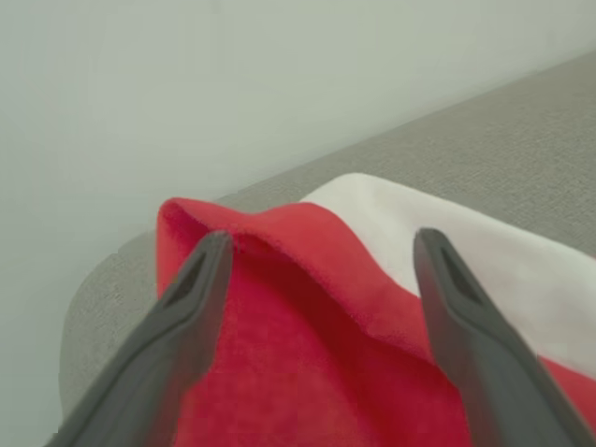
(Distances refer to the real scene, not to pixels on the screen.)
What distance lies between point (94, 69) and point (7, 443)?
0.469 meters

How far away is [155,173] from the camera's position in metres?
0.432

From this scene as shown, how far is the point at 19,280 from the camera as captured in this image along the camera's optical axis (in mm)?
449

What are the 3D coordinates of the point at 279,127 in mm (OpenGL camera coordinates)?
(-15, 95, -453)

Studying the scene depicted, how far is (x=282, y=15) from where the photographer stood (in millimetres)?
386

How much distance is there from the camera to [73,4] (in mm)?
321

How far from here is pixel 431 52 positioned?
46.4 centimetres

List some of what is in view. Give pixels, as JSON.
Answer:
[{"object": "clothing", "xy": [298, 418]}]

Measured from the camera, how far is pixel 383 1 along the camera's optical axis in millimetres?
410

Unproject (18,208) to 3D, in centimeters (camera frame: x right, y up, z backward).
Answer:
(-24.3, 1.4, -40.1)

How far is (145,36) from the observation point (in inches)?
13.94

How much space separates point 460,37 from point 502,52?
0.219 ft

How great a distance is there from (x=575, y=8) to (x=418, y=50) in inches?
7.94

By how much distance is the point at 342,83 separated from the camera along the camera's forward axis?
0.450 meters

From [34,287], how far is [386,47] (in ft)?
1.388
